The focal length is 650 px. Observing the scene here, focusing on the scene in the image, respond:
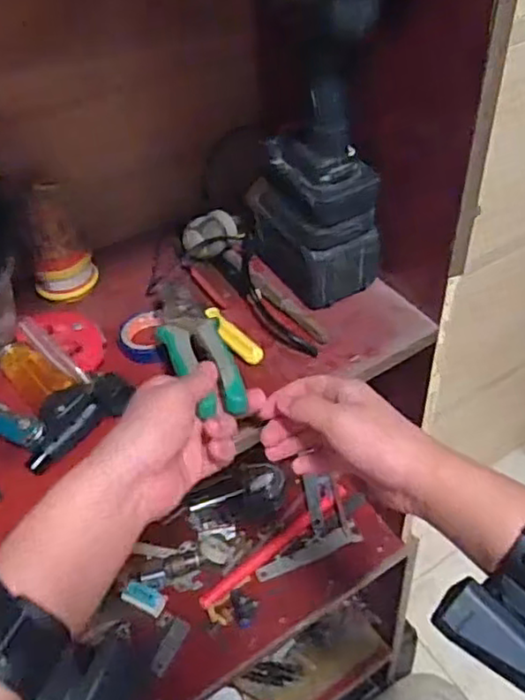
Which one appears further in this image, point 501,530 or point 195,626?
point 195,626

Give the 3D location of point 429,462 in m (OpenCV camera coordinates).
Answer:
(0.099, 0.066, 0.394)

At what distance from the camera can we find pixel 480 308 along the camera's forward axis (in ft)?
5.369

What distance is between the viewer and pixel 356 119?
545 millimetres

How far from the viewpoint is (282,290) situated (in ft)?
1.991

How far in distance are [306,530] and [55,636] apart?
55.4cm

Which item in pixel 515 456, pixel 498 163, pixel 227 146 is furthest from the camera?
pixel 515 456

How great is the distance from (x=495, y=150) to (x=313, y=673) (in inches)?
42.16

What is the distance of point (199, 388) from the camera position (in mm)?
446

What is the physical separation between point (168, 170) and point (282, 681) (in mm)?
810

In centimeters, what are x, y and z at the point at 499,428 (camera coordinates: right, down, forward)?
(66.0, 21.7, 182.8)

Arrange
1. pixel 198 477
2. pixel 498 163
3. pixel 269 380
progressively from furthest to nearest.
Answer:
pixel 498 163 > pixel 269 380 > pixel 198 477

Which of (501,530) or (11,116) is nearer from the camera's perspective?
(501,530)

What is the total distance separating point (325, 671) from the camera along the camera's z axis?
3.488 ft

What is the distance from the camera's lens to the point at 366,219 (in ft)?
1.860

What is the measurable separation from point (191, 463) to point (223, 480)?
0.479m

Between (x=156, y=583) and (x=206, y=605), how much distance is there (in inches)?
2.65

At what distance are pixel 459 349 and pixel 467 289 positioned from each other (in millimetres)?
185

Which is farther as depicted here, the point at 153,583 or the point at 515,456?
the point at 515,456

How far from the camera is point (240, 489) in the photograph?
908 millimetres

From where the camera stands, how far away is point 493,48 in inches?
16.01

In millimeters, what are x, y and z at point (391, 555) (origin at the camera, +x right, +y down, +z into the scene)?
(162, 256, 838)

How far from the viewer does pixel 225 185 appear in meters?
0.699
